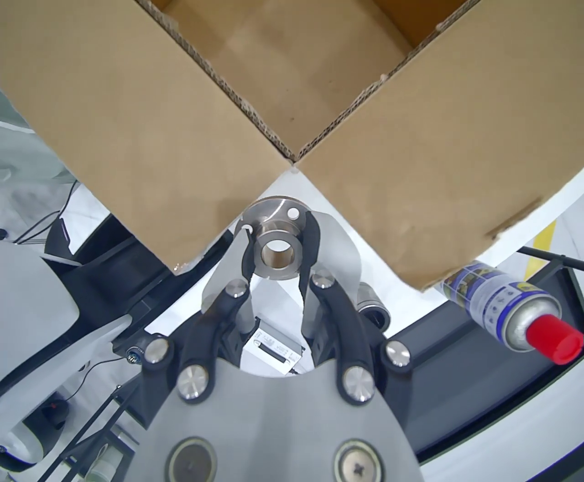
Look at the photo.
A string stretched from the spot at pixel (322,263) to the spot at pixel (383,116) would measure 120 mm.
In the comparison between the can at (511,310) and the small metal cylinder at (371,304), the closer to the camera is the can.
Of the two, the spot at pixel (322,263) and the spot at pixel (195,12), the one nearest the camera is the spot at pixel (322,263).
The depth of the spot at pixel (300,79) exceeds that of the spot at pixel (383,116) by 138 mm.
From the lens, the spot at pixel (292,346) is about 1017 mm away.
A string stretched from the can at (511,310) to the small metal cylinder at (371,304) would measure 145 mm.
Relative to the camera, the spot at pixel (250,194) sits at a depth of 167 mm.
